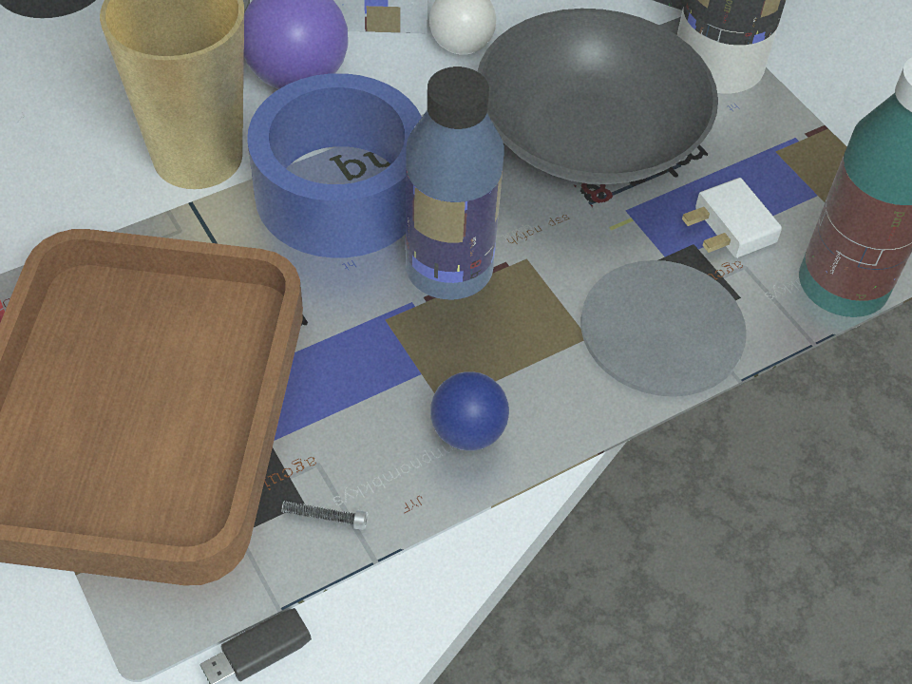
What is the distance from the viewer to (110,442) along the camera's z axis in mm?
660

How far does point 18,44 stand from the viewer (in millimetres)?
839

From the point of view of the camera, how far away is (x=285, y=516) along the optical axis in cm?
64.2

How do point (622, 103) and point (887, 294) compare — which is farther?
point (622, 103)

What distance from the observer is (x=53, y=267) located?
2.346 ft

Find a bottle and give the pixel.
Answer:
(453, 187)

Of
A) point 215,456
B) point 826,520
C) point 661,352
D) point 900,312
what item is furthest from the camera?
point 900,312

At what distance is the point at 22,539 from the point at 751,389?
4.358 ft

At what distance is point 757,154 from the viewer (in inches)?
31.52

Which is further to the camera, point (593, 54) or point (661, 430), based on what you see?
point (661, 430)

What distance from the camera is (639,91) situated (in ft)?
2.687

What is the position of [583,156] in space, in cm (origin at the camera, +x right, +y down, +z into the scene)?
(7.7, -11.2, 78.9)

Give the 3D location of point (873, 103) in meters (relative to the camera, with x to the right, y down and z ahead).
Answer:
(0.267, -0.153, 0.835)

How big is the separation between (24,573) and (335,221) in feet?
0.799

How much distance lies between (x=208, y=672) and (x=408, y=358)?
0.199 m

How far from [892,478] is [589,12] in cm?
108.7

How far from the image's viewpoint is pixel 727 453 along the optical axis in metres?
1.723

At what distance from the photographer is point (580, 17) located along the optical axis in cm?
81.9
